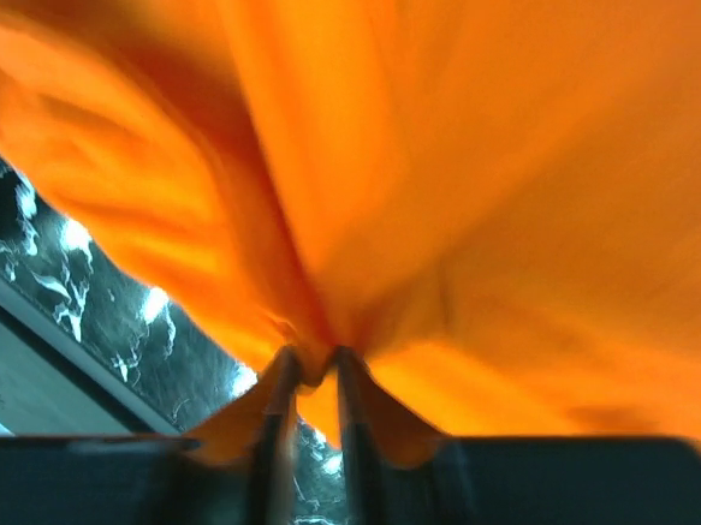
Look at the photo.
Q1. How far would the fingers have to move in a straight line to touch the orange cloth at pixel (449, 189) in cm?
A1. 6.4 cm.

